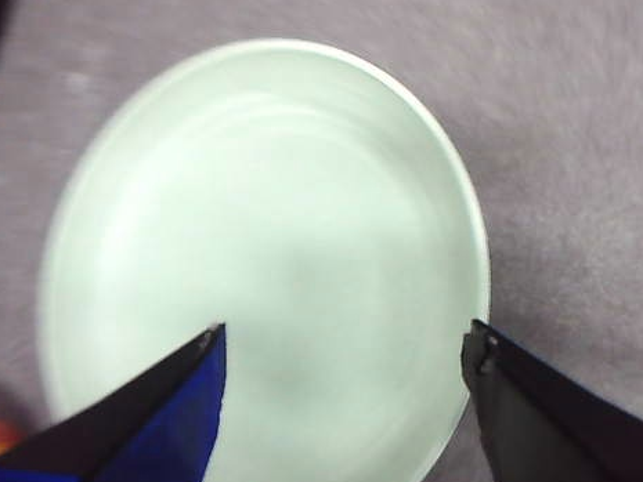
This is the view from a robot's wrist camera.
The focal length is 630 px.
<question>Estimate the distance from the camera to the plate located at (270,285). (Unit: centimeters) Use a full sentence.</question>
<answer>Seen from the camera, the plate located at (270,285) lies at a depth of 26.4 centimeters.</answer>
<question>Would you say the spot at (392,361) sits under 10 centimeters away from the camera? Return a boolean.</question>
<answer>false</answer>
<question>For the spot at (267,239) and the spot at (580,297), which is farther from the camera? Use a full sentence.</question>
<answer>Ranking the spot at (267,239) and the spot at (580,297) by depth, the farther comes out as the spot at (267,239).</answer>
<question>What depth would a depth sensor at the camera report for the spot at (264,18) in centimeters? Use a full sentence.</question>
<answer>The distance between the lens and the spot at (264,18) is 29.2 centimeters.</answer>
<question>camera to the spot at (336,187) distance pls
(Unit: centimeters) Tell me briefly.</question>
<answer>The spot at (336,187) sits 25.5 centimeters from the camera.</answer>
